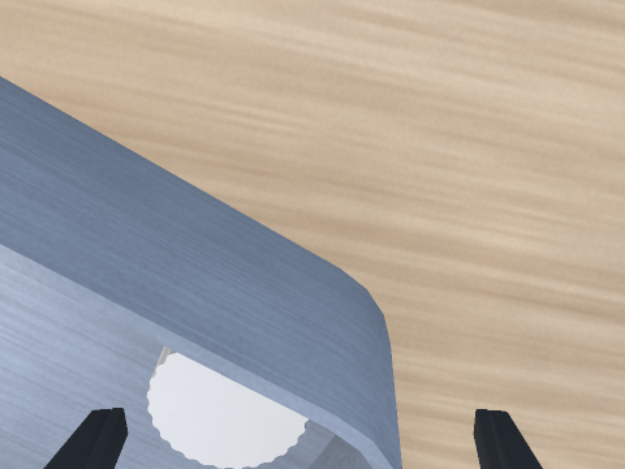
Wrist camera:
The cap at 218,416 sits 0.130 m from the camera.
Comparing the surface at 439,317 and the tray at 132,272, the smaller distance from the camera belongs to the tray at 132,272.
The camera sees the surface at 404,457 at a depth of 0.158 m.
